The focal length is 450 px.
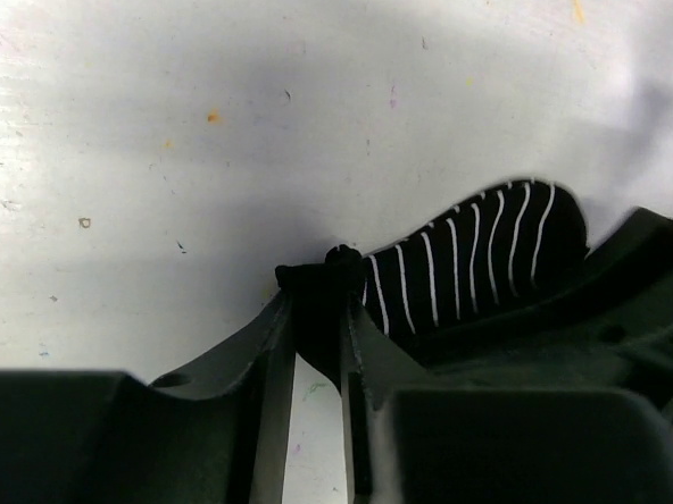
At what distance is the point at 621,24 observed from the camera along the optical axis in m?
0.18

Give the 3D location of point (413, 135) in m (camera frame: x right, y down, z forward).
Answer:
(0.026, -0.040, 0.152)

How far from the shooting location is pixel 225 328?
147 mm

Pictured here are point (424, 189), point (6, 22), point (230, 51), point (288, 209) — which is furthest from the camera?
point (424, 189)

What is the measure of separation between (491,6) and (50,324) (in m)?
0.17

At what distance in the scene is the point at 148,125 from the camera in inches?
4.49

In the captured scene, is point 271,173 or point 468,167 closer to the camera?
point 271,173

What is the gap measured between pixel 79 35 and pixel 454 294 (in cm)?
14.7

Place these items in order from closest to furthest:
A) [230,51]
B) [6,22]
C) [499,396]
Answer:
1. [499,396]
2. [6,22]
3. [230,51]

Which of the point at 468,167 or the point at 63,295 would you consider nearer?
the point at 63,295

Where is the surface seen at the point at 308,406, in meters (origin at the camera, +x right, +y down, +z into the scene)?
(-0.011, 0.062, 0.178)

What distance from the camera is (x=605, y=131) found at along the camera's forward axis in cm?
19.8

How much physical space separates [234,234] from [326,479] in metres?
0.13

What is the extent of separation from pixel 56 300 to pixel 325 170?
0.09 m

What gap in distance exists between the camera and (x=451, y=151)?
16.2 centimetres

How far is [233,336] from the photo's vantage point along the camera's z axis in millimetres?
100

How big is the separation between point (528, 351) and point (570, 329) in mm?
15

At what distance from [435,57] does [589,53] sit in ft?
0.25

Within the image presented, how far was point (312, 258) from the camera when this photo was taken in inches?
5.99

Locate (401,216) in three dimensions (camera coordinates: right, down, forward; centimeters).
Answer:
(2.4, -1.3, 16.3)

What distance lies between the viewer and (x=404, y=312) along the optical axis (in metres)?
0.17

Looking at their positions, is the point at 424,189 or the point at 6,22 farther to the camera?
the point at 424,189

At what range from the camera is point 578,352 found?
0.14 meters
